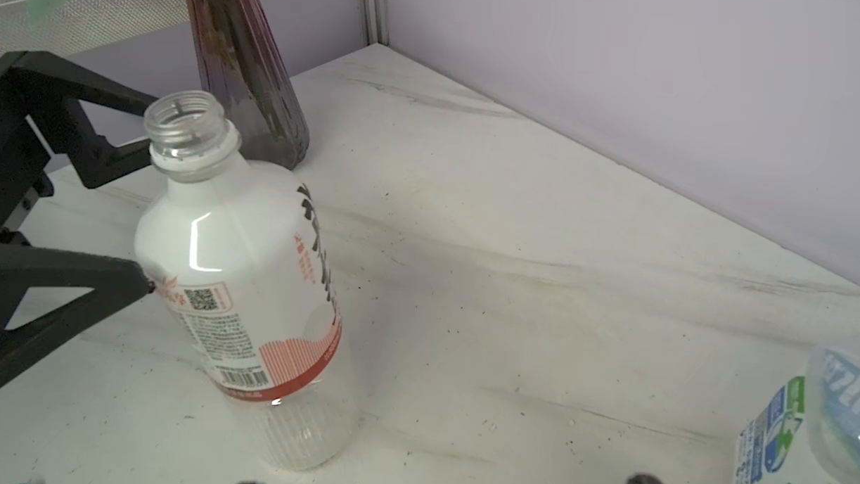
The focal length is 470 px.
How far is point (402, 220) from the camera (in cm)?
47.1
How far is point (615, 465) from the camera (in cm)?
30.8
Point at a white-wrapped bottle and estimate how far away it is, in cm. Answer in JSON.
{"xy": [230, 251], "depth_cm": 18.3}
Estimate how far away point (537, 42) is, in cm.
57.5
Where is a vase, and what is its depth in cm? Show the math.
Pixel: (244, 75)
Edge pixels: (197, 61), (276, 44)
Apparent span = sqrt((276 - 197)^2 + (61 - 44)^2) = 81 px
Physical span: about 7.3 cm
Distance from the camera = focal length * physical span / apparent span = 470 * 7.3 / 81 = 42.4 cm
